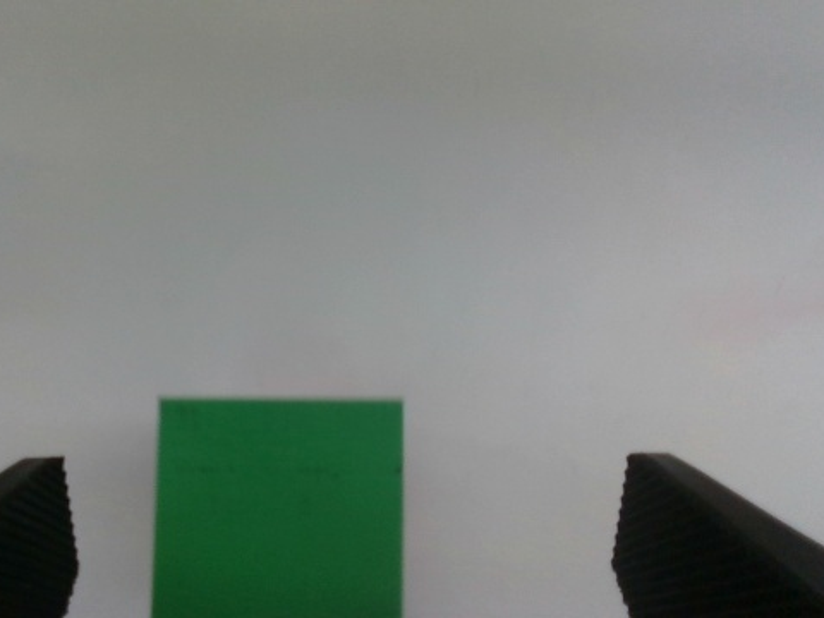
**Looking at the image, how far left or right of the fingertips is the green cube in inches? Reply in plain English.**
Around 0.5 in left.

**Estimate the vertical offset, in the gripper's own frame, from the end-effector axis to the green cube. (in inches) Reply in plain English.**
Target offset 0.9 in down.

**How far does the TCP still need to travel forward to reach the level of the green cube in inches? Reply in plain English.**
1.0 in forward.

